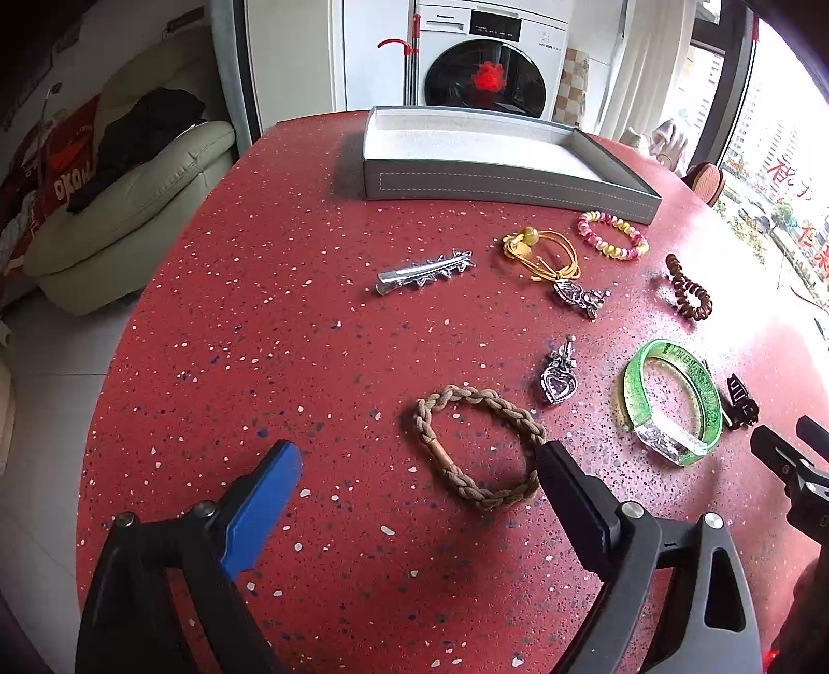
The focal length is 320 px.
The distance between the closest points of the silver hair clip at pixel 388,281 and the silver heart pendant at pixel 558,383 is 71 mm.
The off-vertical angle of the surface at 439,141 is 90 degrees.
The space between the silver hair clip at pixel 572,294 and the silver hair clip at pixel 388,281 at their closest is 50 mm.
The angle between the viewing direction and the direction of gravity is 37 degrees.
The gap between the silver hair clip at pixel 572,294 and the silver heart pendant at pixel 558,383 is 35 mm.
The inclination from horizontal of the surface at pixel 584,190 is 88 degrees.
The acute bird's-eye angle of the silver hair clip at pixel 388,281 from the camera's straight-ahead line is 58 degrees.
